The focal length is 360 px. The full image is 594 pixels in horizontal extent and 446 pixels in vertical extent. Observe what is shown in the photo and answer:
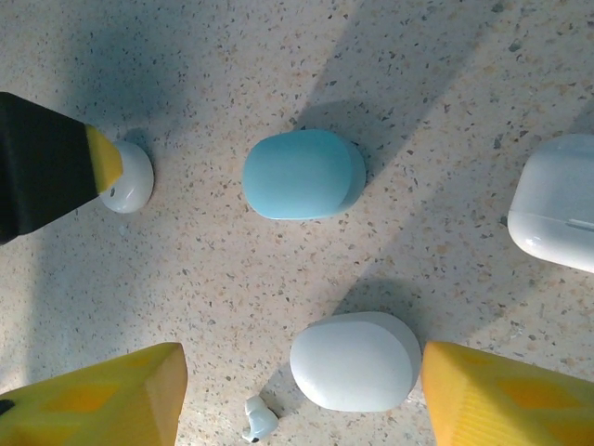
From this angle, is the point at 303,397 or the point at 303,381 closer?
the point at 303,381

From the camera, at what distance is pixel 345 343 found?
15.7 cm

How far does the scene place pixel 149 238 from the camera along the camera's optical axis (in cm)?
26.0

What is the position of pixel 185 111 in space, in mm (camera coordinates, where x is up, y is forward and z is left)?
(74, 233, 73)

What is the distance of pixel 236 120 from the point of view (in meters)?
0.212

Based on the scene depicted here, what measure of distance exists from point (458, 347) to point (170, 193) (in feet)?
0.688

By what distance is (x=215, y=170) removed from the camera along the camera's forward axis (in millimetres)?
223

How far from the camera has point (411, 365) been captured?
146mm

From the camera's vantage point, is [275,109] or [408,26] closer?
[408,26]

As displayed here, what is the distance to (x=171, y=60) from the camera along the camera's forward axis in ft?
0.775

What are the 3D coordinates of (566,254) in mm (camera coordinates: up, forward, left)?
(-9, 119, -89)

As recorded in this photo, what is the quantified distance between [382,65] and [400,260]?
0.090 meters

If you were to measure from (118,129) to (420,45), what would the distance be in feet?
0.720

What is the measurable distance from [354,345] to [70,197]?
148 millimetres

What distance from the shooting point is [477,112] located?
0.485 ft

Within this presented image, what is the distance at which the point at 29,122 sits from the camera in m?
0.158

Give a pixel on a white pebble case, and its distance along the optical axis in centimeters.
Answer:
(355, 360), 15.5 centimeters

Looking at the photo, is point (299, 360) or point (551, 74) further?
point (299, 360)

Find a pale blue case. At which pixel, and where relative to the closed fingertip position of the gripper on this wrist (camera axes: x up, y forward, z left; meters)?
(303,174), offset (0.058, 0.068, -0.001)
